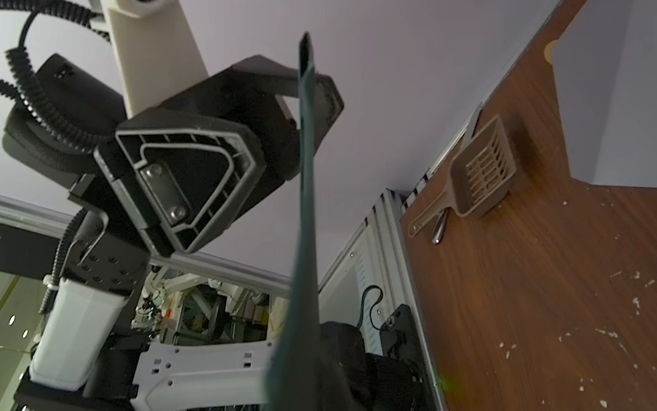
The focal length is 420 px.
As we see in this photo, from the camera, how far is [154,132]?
0.614 feet

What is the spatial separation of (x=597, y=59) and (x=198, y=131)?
482 millimetres

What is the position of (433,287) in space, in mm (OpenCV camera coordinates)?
(145, 104, 632)

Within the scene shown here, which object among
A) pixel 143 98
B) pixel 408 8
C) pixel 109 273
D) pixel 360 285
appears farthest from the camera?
pixel 360 285

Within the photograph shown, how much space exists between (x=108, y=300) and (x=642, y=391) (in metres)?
0.419

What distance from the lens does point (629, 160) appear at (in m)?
0.416

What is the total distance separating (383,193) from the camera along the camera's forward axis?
0.784m

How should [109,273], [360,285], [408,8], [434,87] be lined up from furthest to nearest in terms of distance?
[360,285]
[434,87]
[408,8]
[109,273]

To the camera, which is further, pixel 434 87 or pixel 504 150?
pixel 434 87

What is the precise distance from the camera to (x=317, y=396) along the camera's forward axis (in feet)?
0.241

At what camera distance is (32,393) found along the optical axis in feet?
1.314

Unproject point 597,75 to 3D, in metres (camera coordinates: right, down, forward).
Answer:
(0.290, -0.135, 0.475)

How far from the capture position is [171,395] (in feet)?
1.490

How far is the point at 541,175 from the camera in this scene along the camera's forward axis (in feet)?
1.666

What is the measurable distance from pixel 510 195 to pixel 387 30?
0.256m

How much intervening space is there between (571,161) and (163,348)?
1.593 ft

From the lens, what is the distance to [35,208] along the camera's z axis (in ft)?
2.283

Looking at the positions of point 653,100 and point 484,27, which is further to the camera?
point 484,27

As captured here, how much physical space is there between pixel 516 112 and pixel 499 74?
8.7 cm

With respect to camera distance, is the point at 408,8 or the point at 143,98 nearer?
the point at 143,98

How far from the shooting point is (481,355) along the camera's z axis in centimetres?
51.0

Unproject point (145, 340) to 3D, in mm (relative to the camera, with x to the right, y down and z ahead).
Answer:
(-206, 138, 469)

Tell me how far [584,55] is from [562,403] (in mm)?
348
